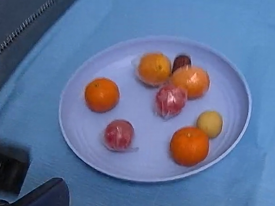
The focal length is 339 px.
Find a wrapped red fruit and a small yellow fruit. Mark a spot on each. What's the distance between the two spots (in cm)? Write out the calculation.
Wrapped red fruit: at (118, 135), depth: about 31.3 cm
Small yellow fruit: at (210, 124), depth: about 32.2 cm
Difference in the image plane: about 8.7 cm
Depth difference = 32.2 - 31.3 = 0.9 cm
Distance = sqrt(difference in the image plane^2 + depth difference^2) = sqrt(8.7^2 + 0.9^2) = 8.7 cm
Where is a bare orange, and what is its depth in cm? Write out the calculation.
Pixel: (102, 95)
Edges: (84, 95), (119, 95)
Apparent size = 119 - 84 = 35 px
True size: about 3.8 cm
Distance = focal length * true size / apparent size = 339 * 3.8 / 35 = 36.8 cm
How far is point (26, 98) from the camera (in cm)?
37.4
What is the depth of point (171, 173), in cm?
30.5
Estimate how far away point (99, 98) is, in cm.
34.6
